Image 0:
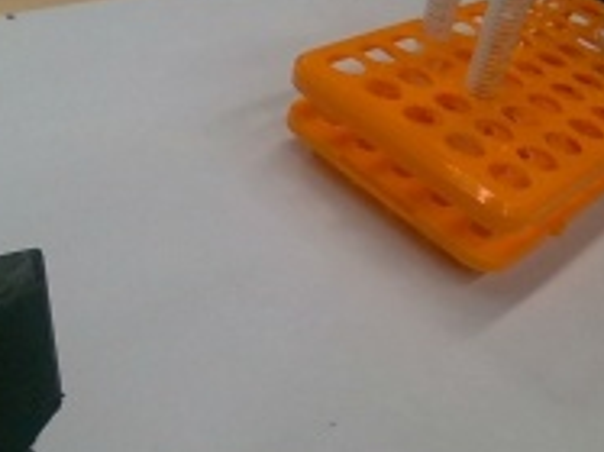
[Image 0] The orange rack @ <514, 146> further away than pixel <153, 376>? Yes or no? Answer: yes
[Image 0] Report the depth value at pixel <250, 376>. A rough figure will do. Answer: about 238 mm
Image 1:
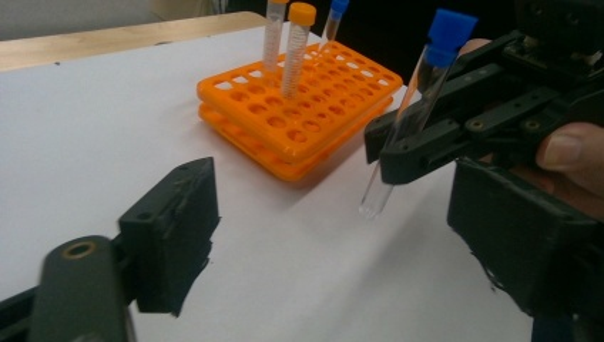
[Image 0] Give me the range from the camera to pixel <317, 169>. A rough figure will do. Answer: about 333 mm
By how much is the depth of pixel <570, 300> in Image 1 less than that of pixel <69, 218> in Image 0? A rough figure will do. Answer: 212 mm
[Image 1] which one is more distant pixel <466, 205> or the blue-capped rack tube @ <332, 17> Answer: the blue-capped rack tube @ <332, 17>
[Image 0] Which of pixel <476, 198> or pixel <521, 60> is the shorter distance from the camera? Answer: pixel <476, 198>
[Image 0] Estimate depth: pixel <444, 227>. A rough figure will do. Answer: about 284 mm
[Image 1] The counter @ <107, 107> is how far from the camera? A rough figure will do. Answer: about 297 mm
